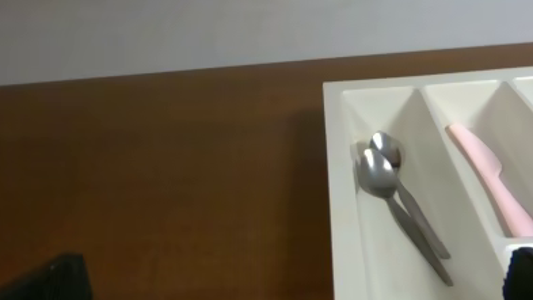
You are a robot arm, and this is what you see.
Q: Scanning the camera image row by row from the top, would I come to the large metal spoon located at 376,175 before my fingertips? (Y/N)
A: Y.
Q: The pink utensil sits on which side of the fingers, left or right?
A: right
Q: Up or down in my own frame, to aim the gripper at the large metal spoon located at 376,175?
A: Shift down.
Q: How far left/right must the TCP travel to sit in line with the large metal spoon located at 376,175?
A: Maybe 62 mm right.
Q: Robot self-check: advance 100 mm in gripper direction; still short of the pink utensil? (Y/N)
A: Y
